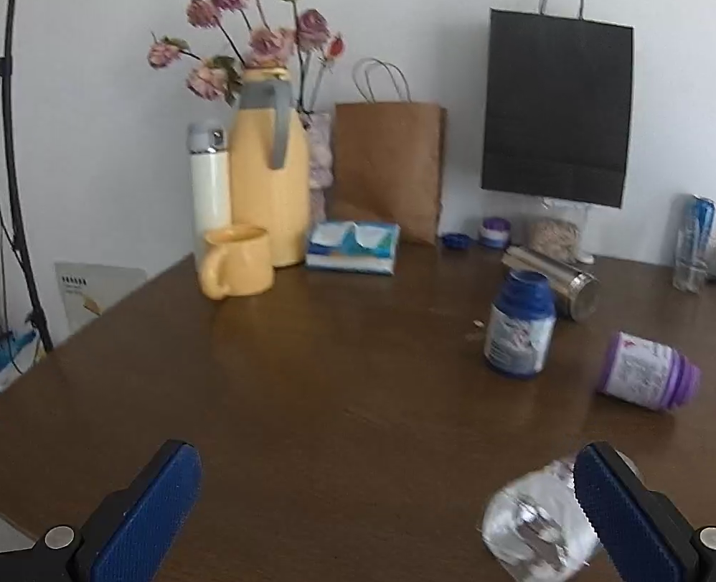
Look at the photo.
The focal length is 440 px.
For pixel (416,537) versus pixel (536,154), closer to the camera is pixel (416,537).
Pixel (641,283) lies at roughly 673 mm from the camera.
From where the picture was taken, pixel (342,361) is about 444 mm away.
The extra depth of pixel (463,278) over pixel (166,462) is 564 mm.
